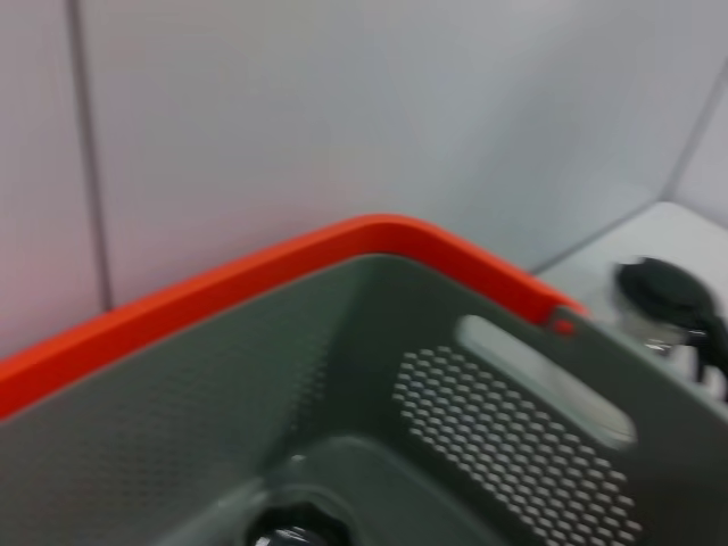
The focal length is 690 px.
Q1. Of the spot at pixel x=515, y=129 and the wall seen at x=342, y=113, is the latter farther from the camera?
A1. Nope

Q2. If I'm looking through this camera, how far away is the bin seen at x=342, y=377, in mm?
A2. Approx. 473 millimetres

Q3. Determine the distance from the bin seen at x=342, y=377 to the spot at pixel x=458, y=253. Use mm.
A3. Approx. 129 millimetres

Q4. Could you estimate how far the spot at pixel x=521, y=481 is from the camera, in mm?
A4. Approx. 440 millimetres

Q5. Need the closer of the spot at pixel x=439, y=116 and the spot at pixel x=458, y=253 to the camera.
A5. The spot at pixel x=458, y=253

Q6. Tell me the distance between the spot at pixel x=521, y=481 and the wall seen at x=342, y=113. Use mm.
A6. Approx. 253 millimetres

Q7. Please report the distance between the lens and the spot at pixel x=344, y=74. Use mm.
A7. Approx. 383 millimetres

